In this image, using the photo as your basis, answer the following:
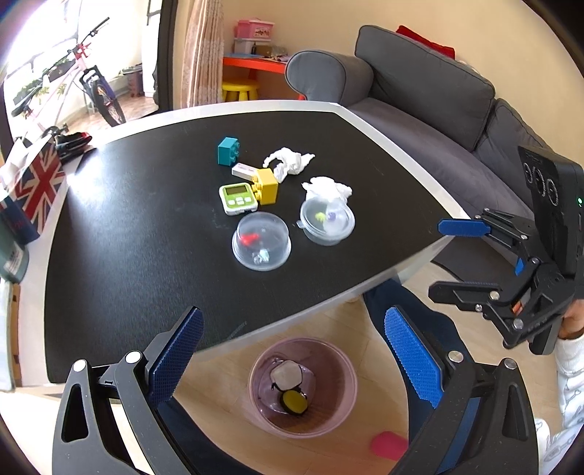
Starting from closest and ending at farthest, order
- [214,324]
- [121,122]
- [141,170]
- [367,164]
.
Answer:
[214,324] → [141,170] → [367,164] → [121,122]

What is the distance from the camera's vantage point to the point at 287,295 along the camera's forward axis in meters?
0.204

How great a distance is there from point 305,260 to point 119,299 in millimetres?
194

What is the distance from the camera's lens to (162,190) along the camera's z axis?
0.830 ft

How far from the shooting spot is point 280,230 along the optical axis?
0.231m

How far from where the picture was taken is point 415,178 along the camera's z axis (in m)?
0.402

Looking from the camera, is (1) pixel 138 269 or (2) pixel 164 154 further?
(2) pixel 164 154

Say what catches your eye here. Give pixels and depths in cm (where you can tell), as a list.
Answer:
- clear plastic container (327, 219)
- black table (146, 227): 21.5 cm
- pink trash bin (302, 387): 51.8 cm
- grey sofa (438, 110): 79.8 cm
- teal block (228, 150): 28.2 cm

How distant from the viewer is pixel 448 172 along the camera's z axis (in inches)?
22.69

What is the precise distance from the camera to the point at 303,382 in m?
0.527

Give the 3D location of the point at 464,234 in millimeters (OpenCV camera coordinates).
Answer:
(175, -14, 184)

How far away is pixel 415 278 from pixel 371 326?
31.1 cm

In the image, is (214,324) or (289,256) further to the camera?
(289,256)

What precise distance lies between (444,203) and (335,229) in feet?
0.998

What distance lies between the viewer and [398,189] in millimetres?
356

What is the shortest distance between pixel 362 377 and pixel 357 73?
41.49 inches

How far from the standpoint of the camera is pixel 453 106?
74.0 centimetres

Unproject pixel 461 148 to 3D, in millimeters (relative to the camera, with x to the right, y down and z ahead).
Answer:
(843, -502, 821)
